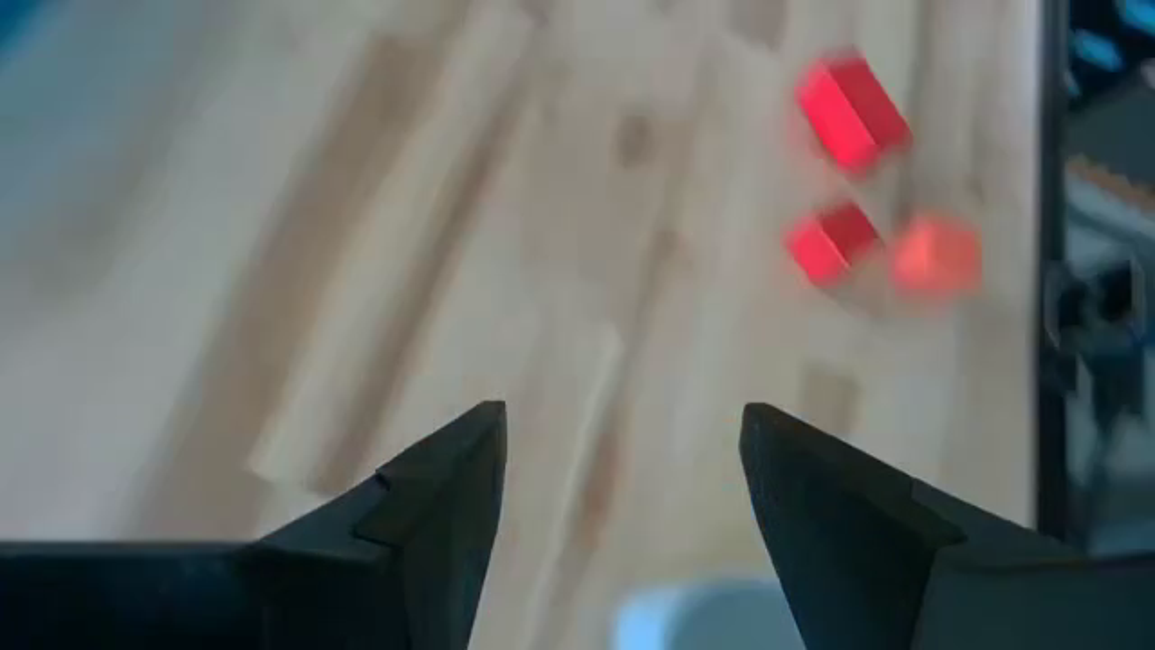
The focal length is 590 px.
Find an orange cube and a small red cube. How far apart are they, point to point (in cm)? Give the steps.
Orange cube: pixel (935, 262), depth ≈ 29.7 cm
Small red cube: pixel (832, 237), depth ≈ 29.0 cm
Difference across the image ≈ 5.8 cm
Depth difference = 29.7 - 29.0 = 0.7 cm
Straight-line distance = √(difference across the image² + depth difference²) = √(5.8² + 0.7²) = 5.8 cm
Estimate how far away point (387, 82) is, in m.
0.30
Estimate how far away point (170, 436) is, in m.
0.24
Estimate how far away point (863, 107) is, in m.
0.32
